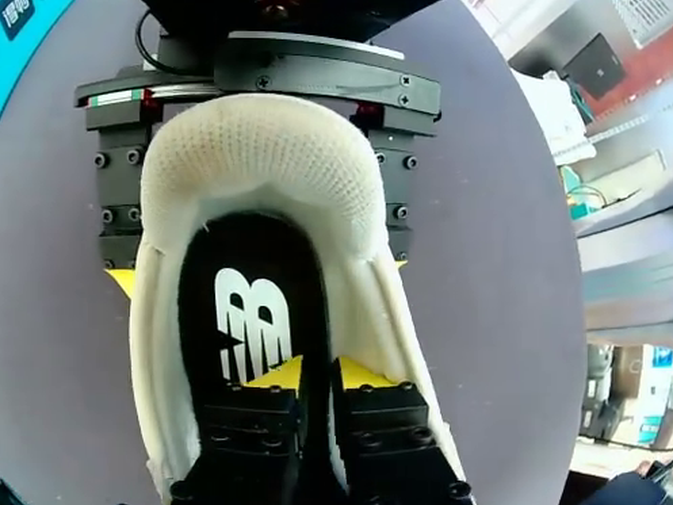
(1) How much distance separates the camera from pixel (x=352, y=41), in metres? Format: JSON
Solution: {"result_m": 0.075}
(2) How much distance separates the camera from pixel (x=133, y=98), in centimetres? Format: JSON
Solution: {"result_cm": 6.6}
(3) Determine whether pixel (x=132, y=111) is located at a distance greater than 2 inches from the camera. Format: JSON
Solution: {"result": true}
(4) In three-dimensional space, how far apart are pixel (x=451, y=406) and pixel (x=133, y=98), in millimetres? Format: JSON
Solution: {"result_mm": 246}
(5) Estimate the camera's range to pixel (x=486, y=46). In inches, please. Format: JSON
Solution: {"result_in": 12.6}
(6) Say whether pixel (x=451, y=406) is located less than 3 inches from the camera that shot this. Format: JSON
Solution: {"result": false}
